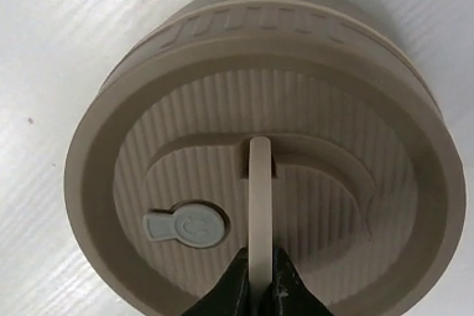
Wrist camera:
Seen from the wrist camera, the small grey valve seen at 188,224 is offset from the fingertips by 2 centimetres to the left.
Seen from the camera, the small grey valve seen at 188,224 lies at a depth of 14 centimetres.
